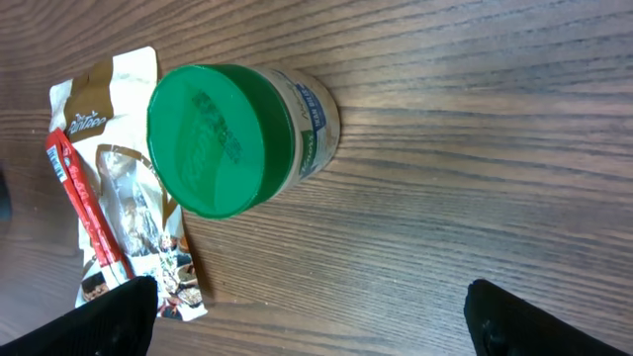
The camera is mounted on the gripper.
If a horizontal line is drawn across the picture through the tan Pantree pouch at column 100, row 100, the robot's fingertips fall below it.
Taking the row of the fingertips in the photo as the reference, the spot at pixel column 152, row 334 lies below it.
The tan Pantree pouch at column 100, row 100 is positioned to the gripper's left.
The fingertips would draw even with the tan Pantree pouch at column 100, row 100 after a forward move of 18.6 cm.
